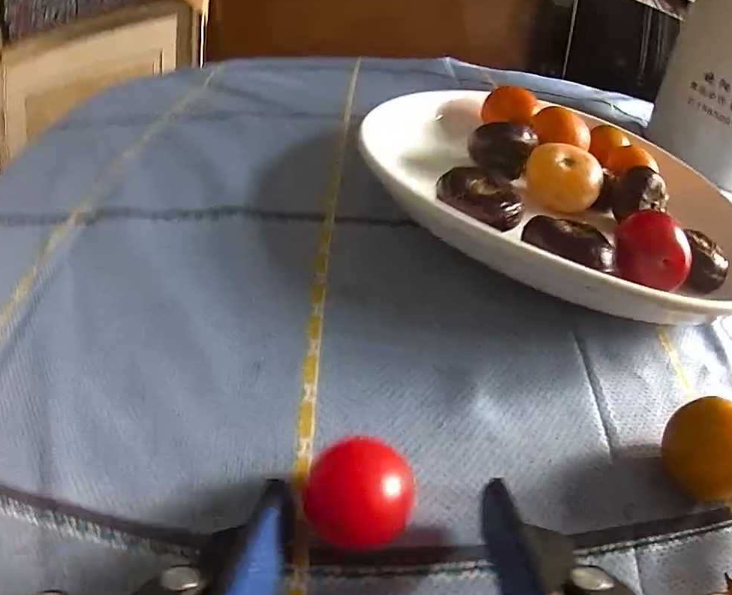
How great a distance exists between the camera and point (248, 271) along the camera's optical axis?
0.201 metres

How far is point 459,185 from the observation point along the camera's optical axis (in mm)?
207

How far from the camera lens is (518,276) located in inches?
6.90

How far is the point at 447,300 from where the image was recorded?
7.59 inches

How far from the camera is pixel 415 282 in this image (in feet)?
0.658

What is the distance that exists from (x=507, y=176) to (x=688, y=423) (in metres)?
0.183

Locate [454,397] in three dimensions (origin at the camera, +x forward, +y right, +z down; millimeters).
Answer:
(155, 31, 34)

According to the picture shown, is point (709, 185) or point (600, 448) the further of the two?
point (709, 185)

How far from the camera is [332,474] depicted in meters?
0.103

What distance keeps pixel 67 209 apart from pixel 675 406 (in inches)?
13.49

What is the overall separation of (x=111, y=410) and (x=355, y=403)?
0.088m

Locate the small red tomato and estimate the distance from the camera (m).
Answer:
[359, 493], 0.100 m

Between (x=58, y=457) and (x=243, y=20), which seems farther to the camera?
(x=243, y=20)

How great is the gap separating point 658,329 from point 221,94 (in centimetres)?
41.8

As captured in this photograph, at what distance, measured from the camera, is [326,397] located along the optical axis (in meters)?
0.152

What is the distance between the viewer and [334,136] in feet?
1.062

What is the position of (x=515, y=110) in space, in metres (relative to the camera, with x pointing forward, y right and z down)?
(0.293, 0.101, -0.134)

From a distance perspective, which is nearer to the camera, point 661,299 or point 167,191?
point 661,299
